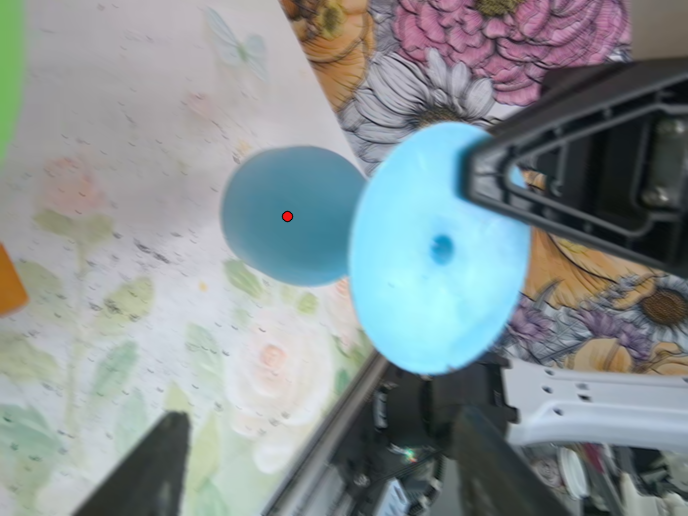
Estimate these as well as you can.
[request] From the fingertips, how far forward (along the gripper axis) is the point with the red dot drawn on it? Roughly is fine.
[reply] 11 cm.
